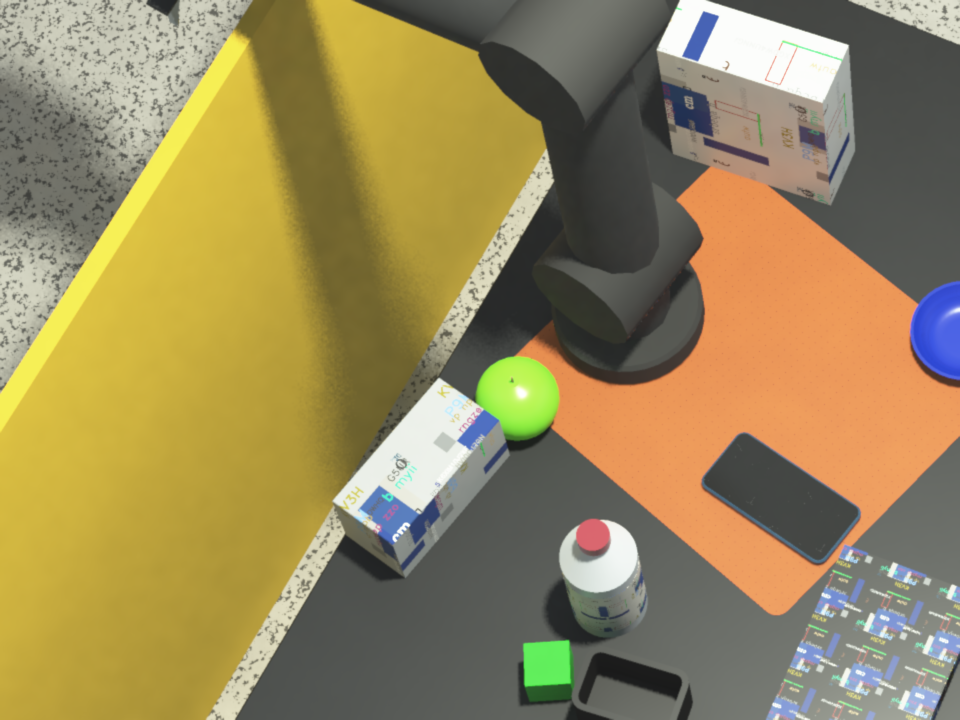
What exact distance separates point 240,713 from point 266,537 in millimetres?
620

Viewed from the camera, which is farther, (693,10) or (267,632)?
(267,632)

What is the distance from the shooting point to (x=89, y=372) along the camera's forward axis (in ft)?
10.710

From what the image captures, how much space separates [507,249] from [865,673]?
1.086 metres

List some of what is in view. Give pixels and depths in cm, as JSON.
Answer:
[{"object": "box", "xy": [758, 98], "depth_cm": 326.2}]

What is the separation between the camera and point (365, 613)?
327.4cm

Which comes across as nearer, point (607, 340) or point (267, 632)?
point (607, 340)

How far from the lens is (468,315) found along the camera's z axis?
408.6 cm

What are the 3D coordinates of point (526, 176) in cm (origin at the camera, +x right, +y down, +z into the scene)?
(5.4, -21.4, 414.4)

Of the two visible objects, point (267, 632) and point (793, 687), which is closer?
point (793, 687)

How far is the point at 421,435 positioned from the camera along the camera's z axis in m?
3.255

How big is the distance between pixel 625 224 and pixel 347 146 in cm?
56.4

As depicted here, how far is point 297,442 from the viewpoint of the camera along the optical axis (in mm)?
3821

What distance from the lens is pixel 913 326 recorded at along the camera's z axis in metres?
3.306

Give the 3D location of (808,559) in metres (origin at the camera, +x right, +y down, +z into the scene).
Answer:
(0.299, 0.182, 3.236)

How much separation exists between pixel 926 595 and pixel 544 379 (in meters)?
0.404

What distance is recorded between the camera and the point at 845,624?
3.182m

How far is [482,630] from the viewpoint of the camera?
128.03 inches
